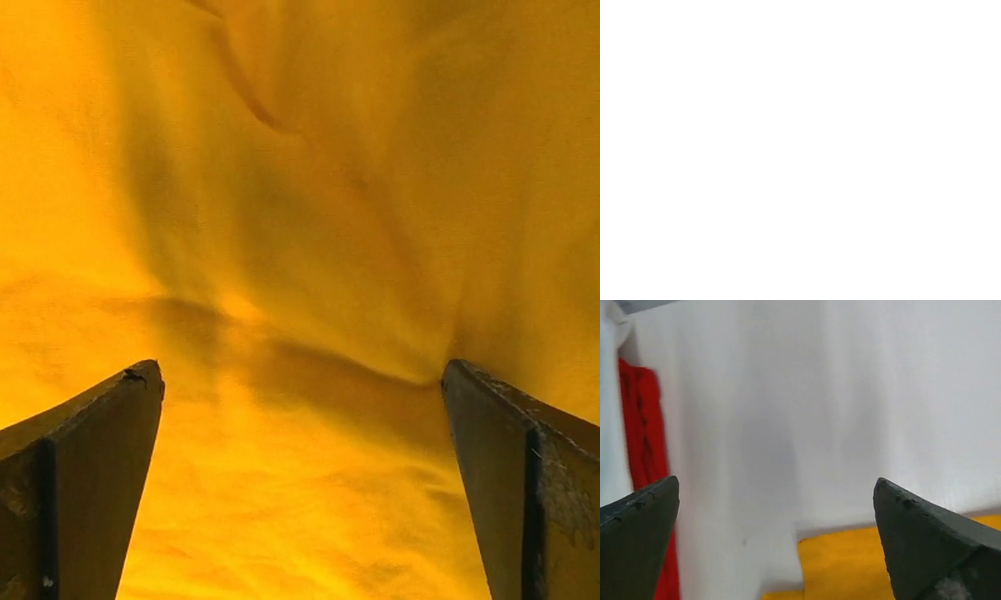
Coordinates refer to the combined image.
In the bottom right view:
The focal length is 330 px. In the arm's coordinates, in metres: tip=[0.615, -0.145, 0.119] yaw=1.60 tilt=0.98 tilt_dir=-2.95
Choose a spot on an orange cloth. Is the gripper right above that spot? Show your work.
Orange cloth: at (845, 580)
Spot straight below the gripper: (806, 479)
Gap right in the picture ≈ 0.028 m
Gap up in the picture ≈ -0.072 m
Picture right, in the arm's axes = (cos(yaw), sin(yaw)) = (cos(1.60), sin(1.60)) = (-0.029, 1.000)
Picture up, in the arm's axes = (-sin(yaw), cos(yaw)) = (-1.000, -0.029)
Move = gap right × picture right + gap up × picture up = 0.028 × (-0.029, 1.000) + (-0.072) × (-1.000, -0.029) = (0.071, 0.030) m
Target = tip + move = (0.615, -0.145) + (0.071, 0.030) = (0.686, -0.115) m
Length of the move = √(0.071² + 0.030²) = 0.077 m
Lined up (within 0.02 m)? 0.077 ≥ 0.02, so no
